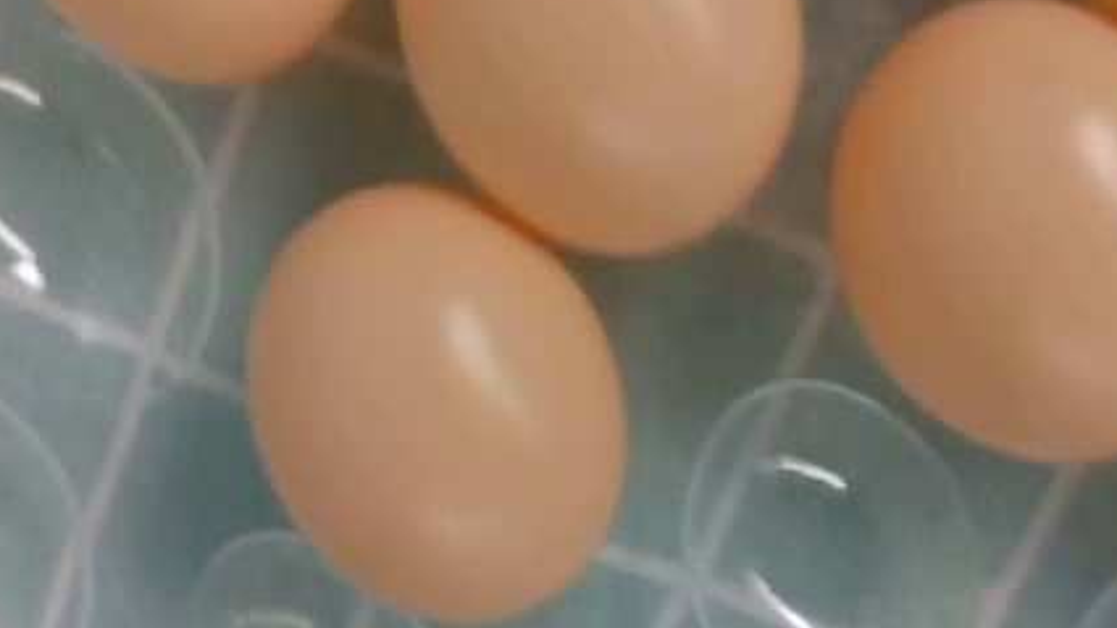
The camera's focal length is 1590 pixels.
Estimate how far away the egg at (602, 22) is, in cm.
16.3
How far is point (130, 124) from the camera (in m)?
0.20
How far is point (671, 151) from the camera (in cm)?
15.9
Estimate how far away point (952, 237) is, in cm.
15.9
